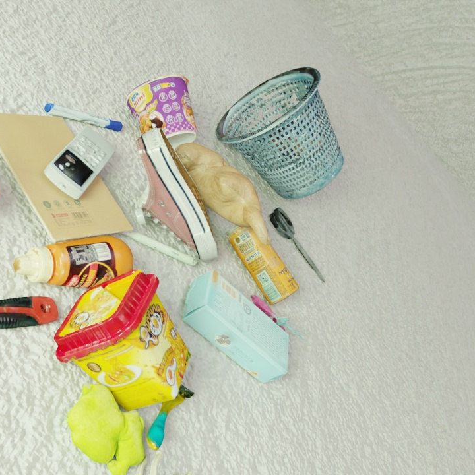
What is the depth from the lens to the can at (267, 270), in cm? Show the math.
Edges: (238, 226), (286, 298)
True size parallel to the image plane ≈ 14.5 cm
Size in pixels = sqrt((286 - 238)^2 + (298 - 226)^2) = 87 px
Focal length ≈ 610 px
Depth = focal length * true size / size in pixels = 610 * 14.5 / 87 = 101.7 cm
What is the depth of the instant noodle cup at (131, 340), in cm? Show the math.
Edges: (95, 287), (148, 406)
True size parallel to the image plane ≈ 14.6 cm
Size in pixels = sqrt((148 - 95)^2 + (406 - 287)^2) = 130 px
Depth = focal length * true size / size in pixels = 610 * 14.6 / 130 = 68.5 cm
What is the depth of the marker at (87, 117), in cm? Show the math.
Edges: (44, 107), (122, 128)
True size parallel to the image plane ≈ 12.3 cm
Size in pixels = sqrt((122 - 44)^2 + (128 - 107)^2) = 81 px
Depth = focal length * true size / size in pixels = 610 * 12.3 / 81 = 92.6 cm
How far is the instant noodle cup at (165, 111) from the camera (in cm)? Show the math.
Edges: (173, 75), (173, 147)
True size parallel to the image plane ≈ 12.0 cm
Size in pixels = 147 - 75 = 72 px
Depth = focal length * true size / size in pixels = 610 * 12.0 / 72 = 101.7 cm
